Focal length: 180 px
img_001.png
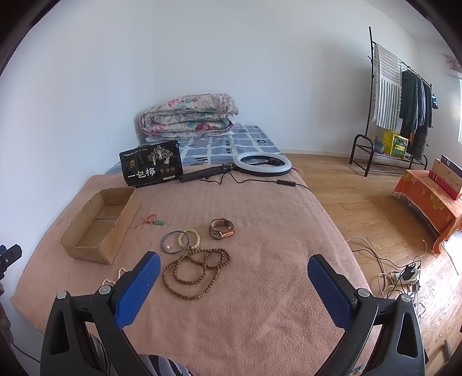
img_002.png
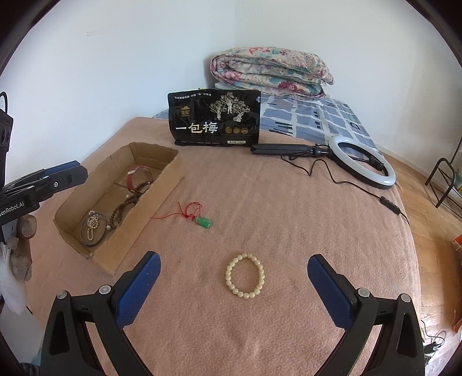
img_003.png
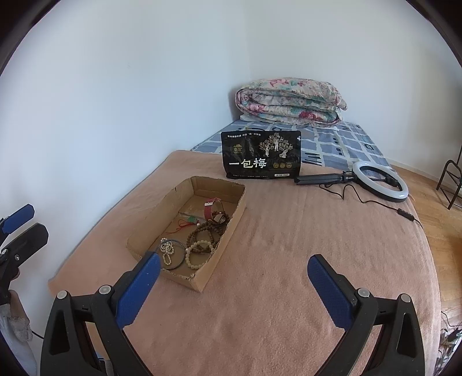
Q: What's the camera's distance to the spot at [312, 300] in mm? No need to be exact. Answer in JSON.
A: {"value_mm": 246}
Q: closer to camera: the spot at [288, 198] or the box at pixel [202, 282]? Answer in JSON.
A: {"value": "box at pixel [202, 282]"}
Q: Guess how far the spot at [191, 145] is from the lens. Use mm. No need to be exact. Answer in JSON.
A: {"value_mm": 852}
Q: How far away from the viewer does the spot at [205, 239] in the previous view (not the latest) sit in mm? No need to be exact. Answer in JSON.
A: {"value_mm": 269}
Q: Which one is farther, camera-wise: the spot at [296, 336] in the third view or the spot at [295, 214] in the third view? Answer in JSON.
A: {"value": "spot at [295, 214] in the third view"}
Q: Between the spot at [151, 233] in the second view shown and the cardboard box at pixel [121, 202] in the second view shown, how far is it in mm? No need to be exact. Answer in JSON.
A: {"value_mm": 114}
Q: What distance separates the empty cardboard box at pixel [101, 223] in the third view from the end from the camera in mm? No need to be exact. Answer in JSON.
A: {"value_mm": 438}
